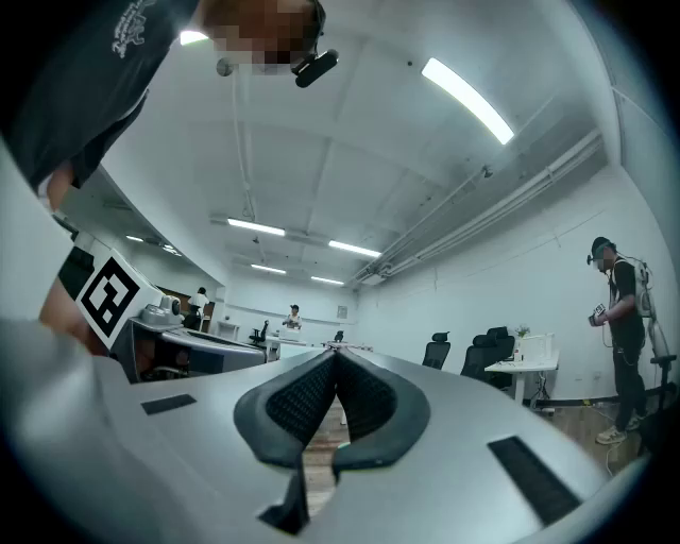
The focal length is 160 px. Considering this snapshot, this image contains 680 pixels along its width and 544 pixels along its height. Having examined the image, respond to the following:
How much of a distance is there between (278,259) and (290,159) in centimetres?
366.7

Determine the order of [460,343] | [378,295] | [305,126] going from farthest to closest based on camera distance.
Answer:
[378,295] > [460,343] > [305,126]

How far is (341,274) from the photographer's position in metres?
6.05

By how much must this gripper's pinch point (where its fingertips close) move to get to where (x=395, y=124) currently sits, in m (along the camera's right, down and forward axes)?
(0.843, -2.216, 1.713)

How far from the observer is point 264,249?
516.8cm

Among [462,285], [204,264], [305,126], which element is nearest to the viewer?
[305,126]

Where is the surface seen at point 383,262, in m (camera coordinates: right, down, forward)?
(1.264, -0.226, 4.545)

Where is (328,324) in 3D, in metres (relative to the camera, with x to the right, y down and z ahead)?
(-0.402, 2.081, 6.024)

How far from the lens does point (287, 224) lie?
13.335 ft

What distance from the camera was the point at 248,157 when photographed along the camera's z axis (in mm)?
2327

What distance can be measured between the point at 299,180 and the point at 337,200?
88.5 centimetres

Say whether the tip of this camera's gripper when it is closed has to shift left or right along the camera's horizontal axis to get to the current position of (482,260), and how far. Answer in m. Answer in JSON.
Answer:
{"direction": "right", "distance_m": 2.511}

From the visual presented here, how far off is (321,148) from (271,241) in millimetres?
3245

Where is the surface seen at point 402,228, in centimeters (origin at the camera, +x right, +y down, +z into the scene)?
(154.7, -103.1, 374.1)

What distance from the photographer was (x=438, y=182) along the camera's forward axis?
2.51 metres

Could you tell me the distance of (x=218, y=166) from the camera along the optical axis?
8.002 ft

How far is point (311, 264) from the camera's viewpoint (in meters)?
5.76

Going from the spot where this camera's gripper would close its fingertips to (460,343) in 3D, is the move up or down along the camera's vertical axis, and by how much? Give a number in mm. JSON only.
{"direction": "down", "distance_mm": 1236}

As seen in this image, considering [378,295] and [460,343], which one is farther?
[378,295]

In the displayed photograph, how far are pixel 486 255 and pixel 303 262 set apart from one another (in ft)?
16.99

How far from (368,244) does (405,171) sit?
90.97 inches

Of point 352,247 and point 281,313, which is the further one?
point 281,313

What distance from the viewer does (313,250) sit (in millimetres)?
4928

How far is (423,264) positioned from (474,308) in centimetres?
171.7

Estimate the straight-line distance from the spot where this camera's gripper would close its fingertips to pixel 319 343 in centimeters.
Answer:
628.3

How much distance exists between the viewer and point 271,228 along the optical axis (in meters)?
2.91

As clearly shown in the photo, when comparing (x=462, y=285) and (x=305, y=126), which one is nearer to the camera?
(x=305, y=126)
